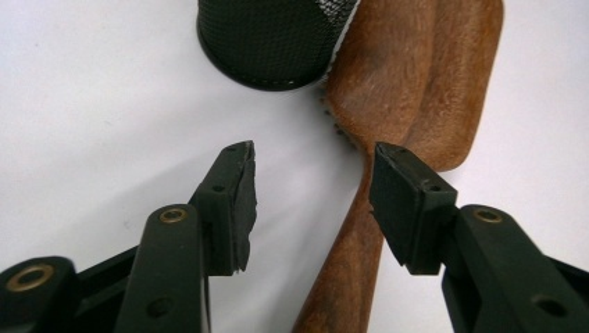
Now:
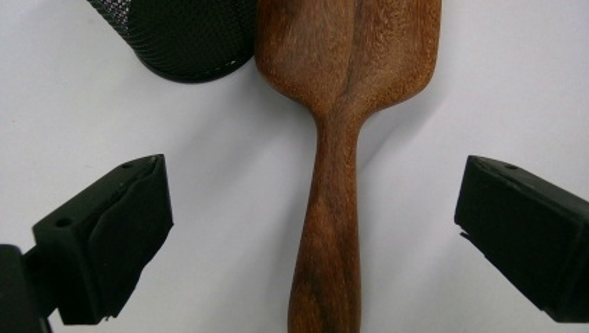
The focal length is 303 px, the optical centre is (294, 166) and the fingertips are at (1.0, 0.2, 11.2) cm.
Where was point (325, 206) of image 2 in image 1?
[358, 242]
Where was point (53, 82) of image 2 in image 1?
[98, 26]
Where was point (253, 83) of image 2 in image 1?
[302, 108]
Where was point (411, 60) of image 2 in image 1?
[457, 141]
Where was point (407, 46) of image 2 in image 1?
[457, 129]
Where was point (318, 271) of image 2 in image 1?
[337, 303]
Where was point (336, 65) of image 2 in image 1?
[401, 122]
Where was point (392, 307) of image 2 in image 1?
out of view
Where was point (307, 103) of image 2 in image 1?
[365, 144]
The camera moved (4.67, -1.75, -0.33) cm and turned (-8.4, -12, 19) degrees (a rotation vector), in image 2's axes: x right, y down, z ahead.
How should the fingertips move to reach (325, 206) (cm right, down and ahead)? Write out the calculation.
Same point in image 1: (358, 242)
Lens distortion: small
Without the rotation = (358, 242) rotated by (8.4, 12, -19) degrees = (441, 164)
Disparity in x = 441 − 325 = 116 px
Pixels from centre = 441 − 294 = 147 px
Depth = (focal length × move right − pixels from centre × move ahead) / disparity = (303 × 4.67 − 147 × (-0.33)) / 116 = (1415.01 − (-48.51)) / 116 = 1463.52 / 116 = 12.6 cm
Right of the camera = (x − centre x) × depth / focal length = (325 − 294) × 12.6 / 303 = 1.3 cm
Down from the camera = (y − centre y) × depth / focal length = (206 − 166) × 12.6 / 303 = 1.7 cm
From the fingertips = (right, down, depth) − fingertips = (1.3, 1.7, 12.6) − (1.0, 0.2, 11.2) = (0.3, 1.5, 1.4) cm
Would closing now pinch that exact spot? no
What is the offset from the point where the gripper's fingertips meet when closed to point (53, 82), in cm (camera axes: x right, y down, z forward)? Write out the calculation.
Same point in image 1: (98, 26)
Lens distortion: small
Without the rotation = (98, 26) rotated by (8.4, 12, -19) degrees = (131, 49)
Disparity in x = 131 − 53 = 78 px
Pixels from centre = 131 − 294 = -163 px
Depth = (focal length × move right − pixels from centre × move ahead) / disparity = (303 × 4.67 − (-163) × (-0.33)) / 78 = (1415.01 − 53.79) / 78 = 1361.22 / 78 = 17.5 cm
Right of the camera ≈ -14.1 cm
Down from the camera ≈ -5.0 cm
From the fingertips = (right, down, depth) − fingertips = (-14.1, -5.0, 17.5) − (1.0, 0.2, 11.2) = (-15.1, -5.2, 6.3) cm
Would closing now pinch that exact spot? no
